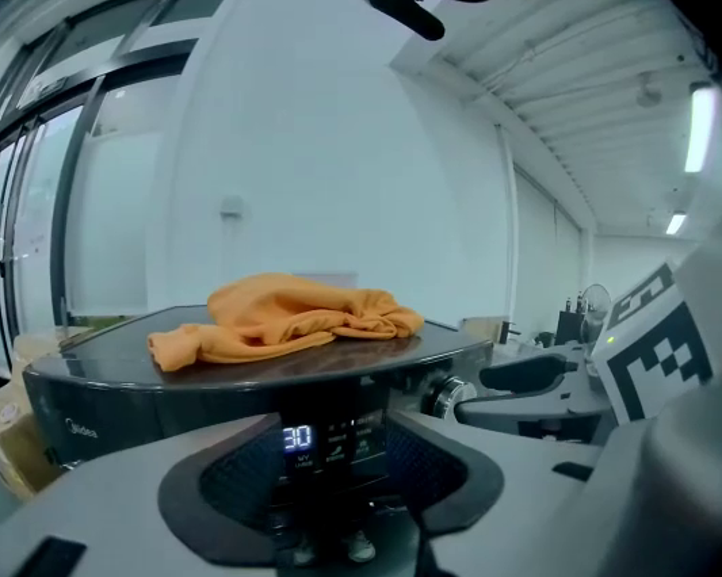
Prompt: which is deeper point column 323, row 167 or the lit display seen at column 298, row 438
Response: point column 323, row 167

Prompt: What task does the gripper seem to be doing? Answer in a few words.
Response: Handling or wiping with a cloth

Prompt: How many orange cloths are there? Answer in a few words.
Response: Just one

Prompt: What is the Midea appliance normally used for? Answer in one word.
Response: Cooking

